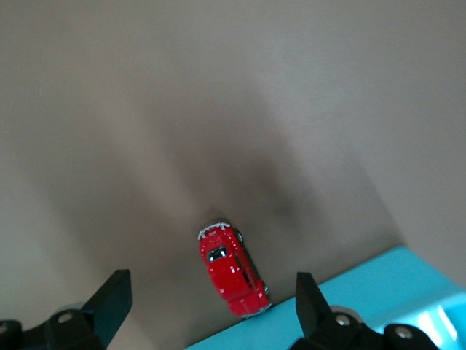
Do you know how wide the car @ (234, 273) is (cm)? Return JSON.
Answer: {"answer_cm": 4.5}
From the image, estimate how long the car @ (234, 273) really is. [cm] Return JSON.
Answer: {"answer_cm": 10.8}
